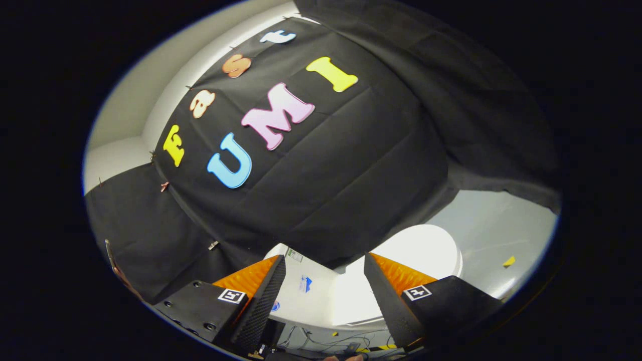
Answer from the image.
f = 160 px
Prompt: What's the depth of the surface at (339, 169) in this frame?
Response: 84.8 centimetres

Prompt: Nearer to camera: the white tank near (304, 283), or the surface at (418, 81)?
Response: the white tank near (304, 283)

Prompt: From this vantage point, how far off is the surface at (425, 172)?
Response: 86.2 centimetres

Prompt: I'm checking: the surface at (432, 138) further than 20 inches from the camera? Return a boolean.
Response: true

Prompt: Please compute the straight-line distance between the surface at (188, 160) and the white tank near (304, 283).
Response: 119.9 centimetres

